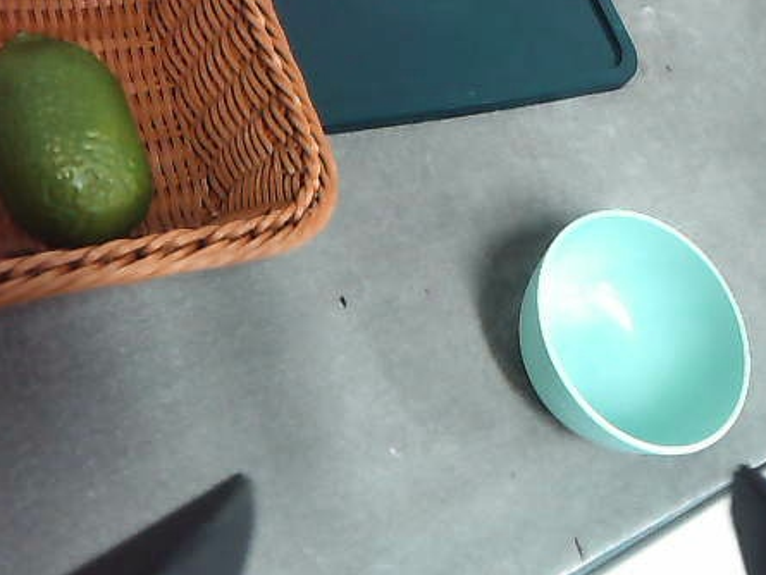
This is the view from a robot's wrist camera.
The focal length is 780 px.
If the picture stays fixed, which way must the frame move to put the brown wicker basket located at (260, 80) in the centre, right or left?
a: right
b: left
b
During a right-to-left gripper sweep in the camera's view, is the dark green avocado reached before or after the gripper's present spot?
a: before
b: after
b
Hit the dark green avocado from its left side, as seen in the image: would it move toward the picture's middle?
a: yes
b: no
a
